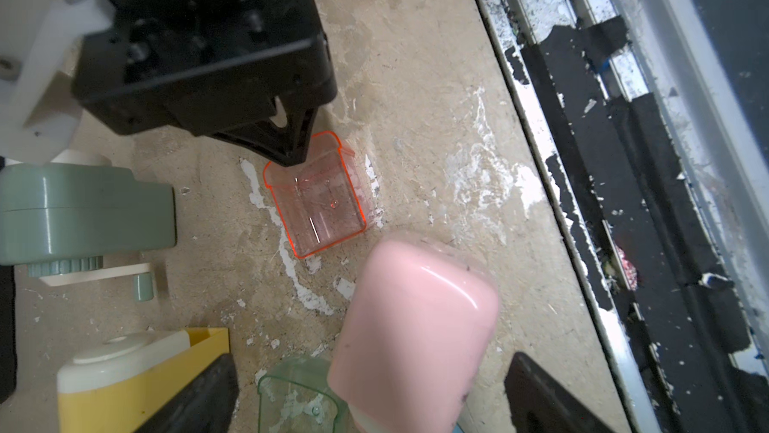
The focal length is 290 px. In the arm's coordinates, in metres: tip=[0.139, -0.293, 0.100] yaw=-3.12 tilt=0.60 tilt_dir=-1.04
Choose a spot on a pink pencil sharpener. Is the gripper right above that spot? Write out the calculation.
Pink pencil sharpener: at (422, 314)
Where the gripper would land: (386, 352)
Error right in the image ~ 0.013 m
Error up in the image ~ 0.015 m
Image right, in the arm's axes = (cos(yaw), sin(yaw)) = (cos(-3.12), sin(-3.12)) = (-1.000, -0.022)
Image up, in the arm's axes = (-sin(yaw), cos(yaw)) = (0.022, -1.000)
Move = error right * image right + error up * image up = 0.013 * (-1.000, -0.022) + 0.015 * (0.022, -1.000) = (-0.013, -0.015) m
Target = tip + move = (0.139, -0.293) + (-0.013, -0.015) = (0.126, -0.308) m
Length of the move = sqrt((-0.013)**2 + (-0.015)**2) = 0.01985 m
Lined up (within 0.02 m)? 0.01985 < 0.02, so yes
